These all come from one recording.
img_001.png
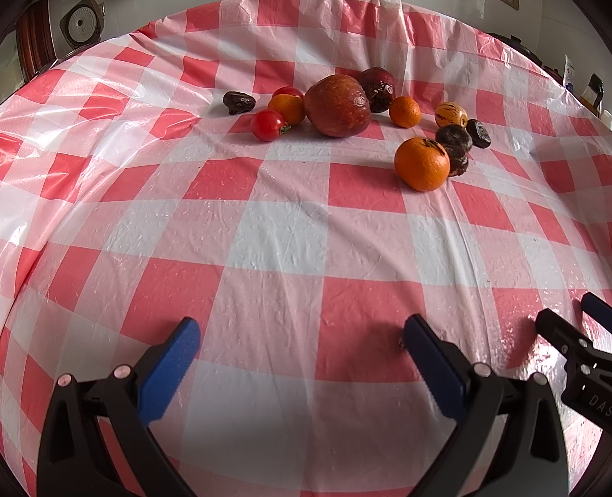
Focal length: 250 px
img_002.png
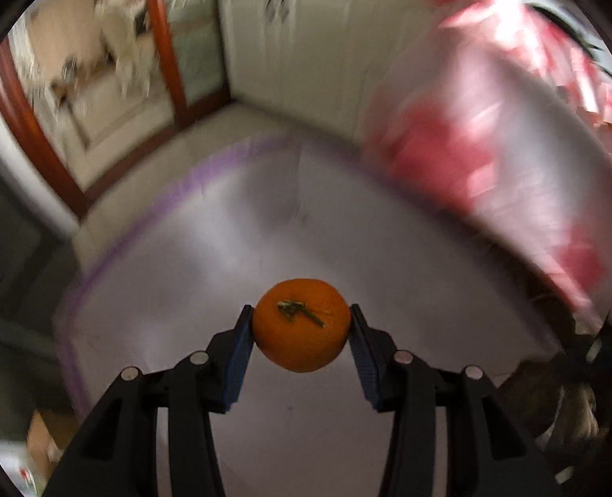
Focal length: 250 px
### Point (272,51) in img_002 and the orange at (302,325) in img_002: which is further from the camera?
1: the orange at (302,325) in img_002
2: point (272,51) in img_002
2

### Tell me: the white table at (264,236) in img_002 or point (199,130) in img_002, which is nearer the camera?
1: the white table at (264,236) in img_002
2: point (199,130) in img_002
1

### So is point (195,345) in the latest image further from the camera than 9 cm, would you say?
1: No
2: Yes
2

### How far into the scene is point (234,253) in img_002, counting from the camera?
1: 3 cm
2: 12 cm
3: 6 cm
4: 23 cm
4

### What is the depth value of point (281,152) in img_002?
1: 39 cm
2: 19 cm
2

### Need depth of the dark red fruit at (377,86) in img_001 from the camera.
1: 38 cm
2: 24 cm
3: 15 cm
2

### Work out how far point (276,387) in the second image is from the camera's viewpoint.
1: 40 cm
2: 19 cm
2

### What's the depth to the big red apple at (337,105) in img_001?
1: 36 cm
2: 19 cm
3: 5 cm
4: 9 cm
2

